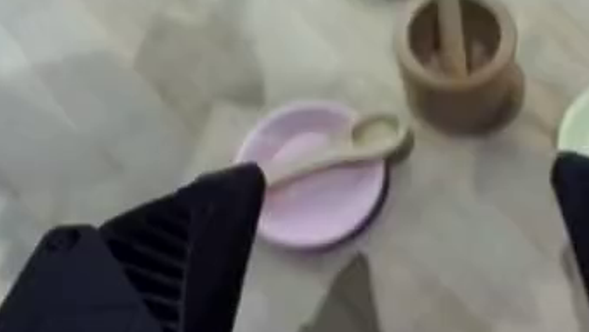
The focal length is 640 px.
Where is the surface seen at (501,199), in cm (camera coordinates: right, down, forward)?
(10.5, 1.7, 31.3)

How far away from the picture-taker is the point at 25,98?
1.316 feet

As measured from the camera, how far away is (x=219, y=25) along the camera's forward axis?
38.6cm

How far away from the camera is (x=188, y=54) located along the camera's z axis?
384 millimetres

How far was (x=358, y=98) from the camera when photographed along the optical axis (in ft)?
1.147

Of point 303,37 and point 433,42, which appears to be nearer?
point 433,42

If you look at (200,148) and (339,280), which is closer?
(339,280)

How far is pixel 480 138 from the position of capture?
32.5cm

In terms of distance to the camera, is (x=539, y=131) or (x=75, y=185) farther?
(x=75, y=185)

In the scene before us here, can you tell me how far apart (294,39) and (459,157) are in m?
0.120

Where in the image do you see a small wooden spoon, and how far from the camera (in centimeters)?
(330, 152), 32.8 centimeters

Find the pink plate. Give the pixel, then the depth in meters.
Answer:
[301, 195], 0.335 meters

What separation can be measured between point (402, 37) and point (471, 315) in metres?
0.137

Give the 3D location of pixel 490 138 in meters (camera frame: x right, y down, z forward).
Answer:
(0.103, -0.014, 0.324)

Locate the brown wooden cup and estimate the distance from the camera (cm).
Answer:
(461, 66), 30.7 cm

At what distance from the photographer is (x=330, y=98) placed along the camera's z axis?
354 mm

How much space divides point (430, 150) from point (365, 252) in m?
0.063

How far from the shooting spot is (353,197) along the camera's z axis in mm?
325

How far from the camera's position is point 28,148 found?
1.278ft

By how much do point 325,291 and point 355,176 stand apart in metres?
0.059
